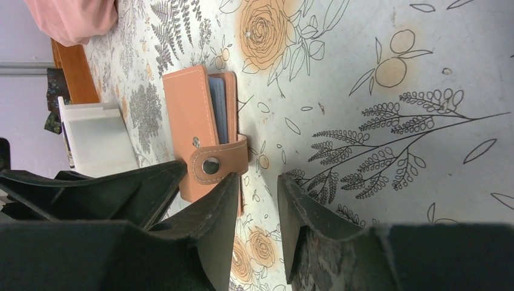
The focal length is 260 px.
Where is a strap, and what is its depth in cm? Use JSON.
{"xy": [231, 153], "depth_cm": 15.9}
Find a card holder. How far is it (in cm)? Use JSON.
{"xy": [213, 159], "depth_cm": 15.4}
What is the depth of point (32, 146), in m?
0.694
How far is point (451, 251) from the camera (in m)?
0.031
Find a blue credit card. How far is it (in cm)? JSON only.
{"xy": [216, 84], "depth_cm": 17.4}
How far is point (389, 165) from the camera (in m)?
0.104
